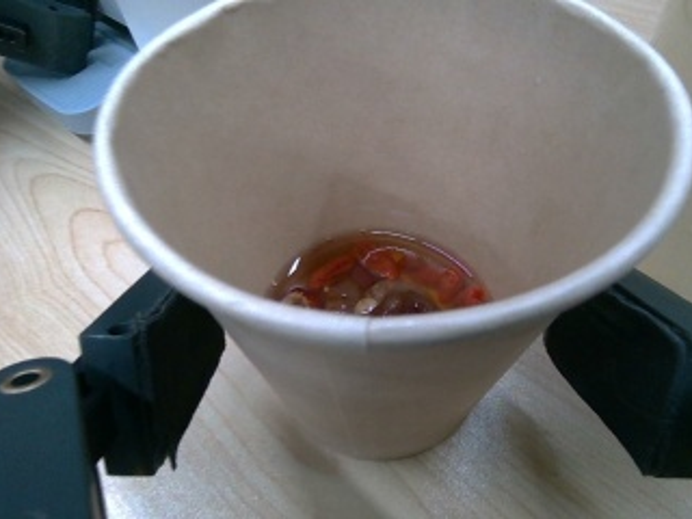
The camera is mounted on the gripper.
Between the spot at 584,132 and the spot at 16,251, the object deeper in the scene is the spot at 16,251.
The spot at 238,405 lies at roughly 12 centimeters from the camera.
distance from the spot at 204,487 to the spot at 16,251 is roughly 10 centimeters
The estimated depth of the spot at 470,182 from the camera is 9 centimeters.
The spot at 204,487 lies at roughly 11 centimeters from the camera.
The picture puts the spot at 182,381 at a depth of 7 centimeters.
The estimated depth of the spot at 500,457 from the camera is 11 centimeters.
